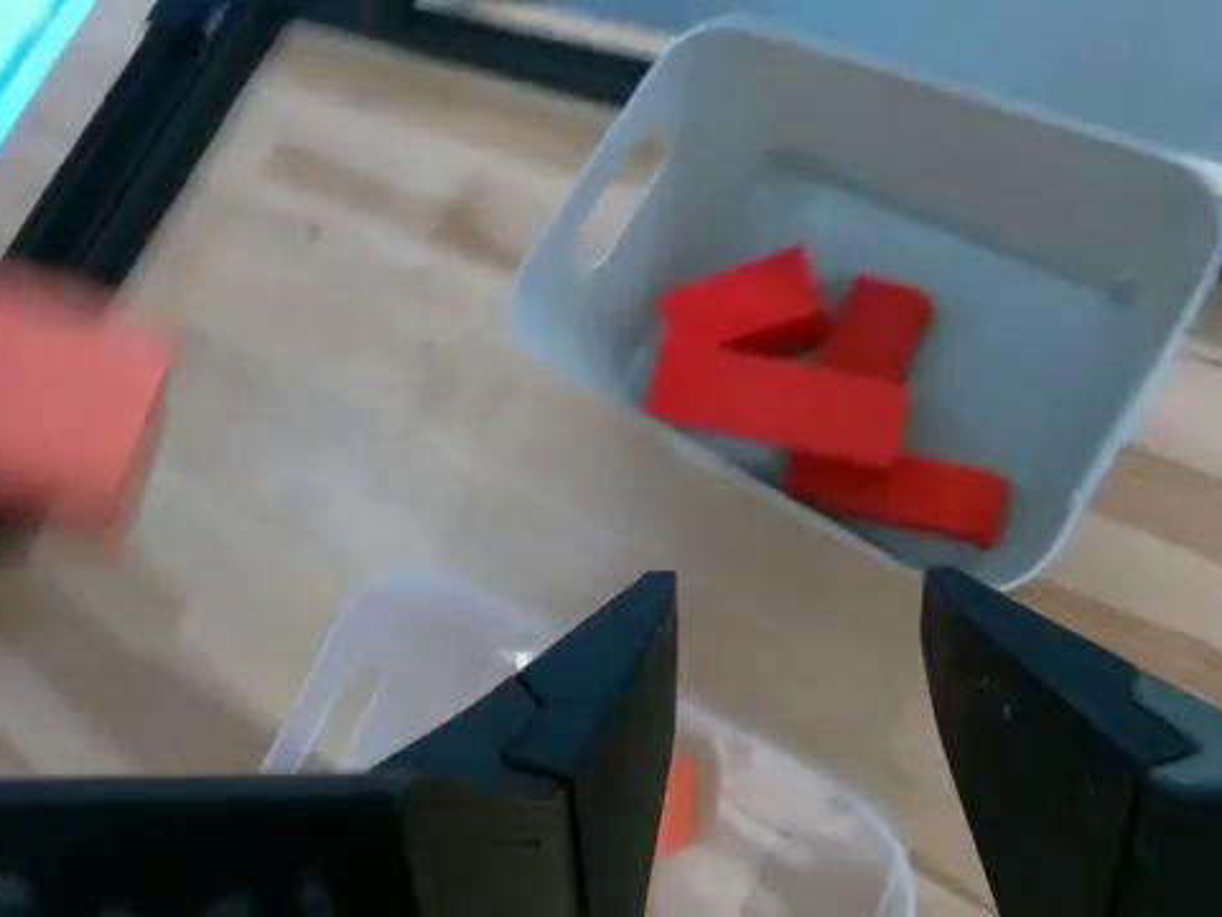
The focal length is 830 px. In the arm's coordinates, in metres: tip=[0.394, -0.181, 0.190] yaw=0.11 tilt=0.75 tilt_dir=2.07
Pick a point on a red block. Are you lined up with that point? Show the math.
Red block: at (808, 408)
Where the gripper would land if it went straight down: (952, 688)
Offset right in the image ≈ -0.038 m
Offset up in the image ≈ 0.093 m
Image right, in the arm's axes = (cos(yaw), sin(yaw)) = (cos(0.11), sin(0.11)) = (0.994, 0.110)
Image up, in the arm's axes = (-sin(yaw), cos(yaw)) = (-0.110, 0.994)
Move = offset right × image right + offset up × image up = -0.038 × (0.994, 0.110) + 0.093 × (-0.110, 0.994) = (-0.048, 0.088) m
Goal = tip + move = (0.394, -0.181) + (-0.048, 0.088) = (0.346, -0.093) m
Distance to move = √((-0.048)² + 0.088²) = 0.100 m
Lined up (within 0.02 m)? 0.100 ≥ 0.02, so no
